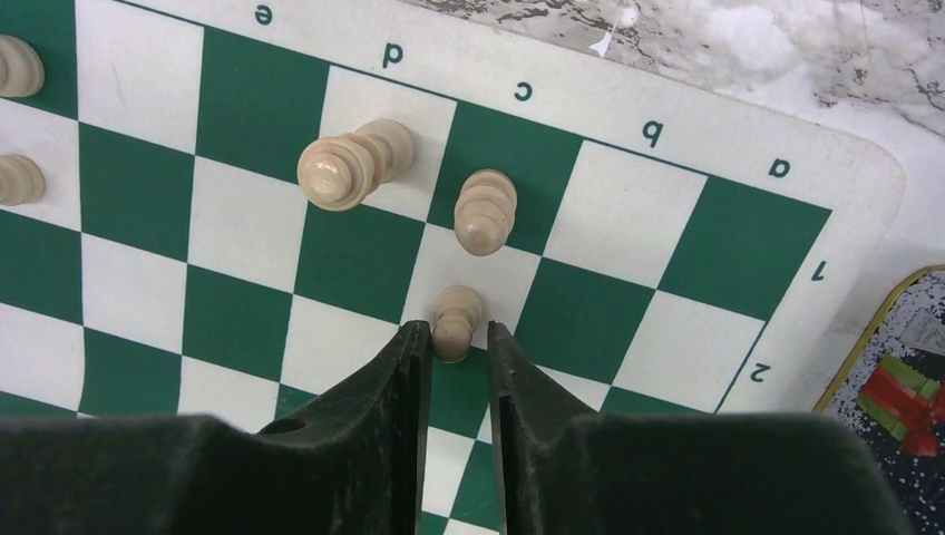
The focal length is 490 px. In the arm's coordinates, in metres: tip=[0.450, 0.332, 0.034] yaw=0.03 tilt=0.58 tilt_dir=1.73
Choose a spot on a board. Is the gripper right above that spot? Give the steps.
Board: at (202, 298)
Spot straight below the gripper: (458, 331)
Error right in the picture: about -0.089 m
Error up in the picture: about 0.005 m
Picture right, in the arm's axes = (cos(yaw), sin(yaw)) = (cos(0.03), sin(0.03)) = (1.000, 0.030)
Picture up, in the arm's axes = (-sin(yaw), cos(yaw)) = (-0.030, 1.000)
Move = error right * picture right + error up * picture up = -0.089 * (1.000, 0.030) + 0.005 * (-0.030, 1.000) = (-0.089, 0.002) m
Target = tip + move = (0.450, 0.332) + (-0.089, 0.002) = (0.361, 0.334) m
Length of the move = sqrt((-0.089)^2 + 0.002^2) = 0.089 m
Lined up (within 0.02 m)? 0.089 >= 0.02, so no
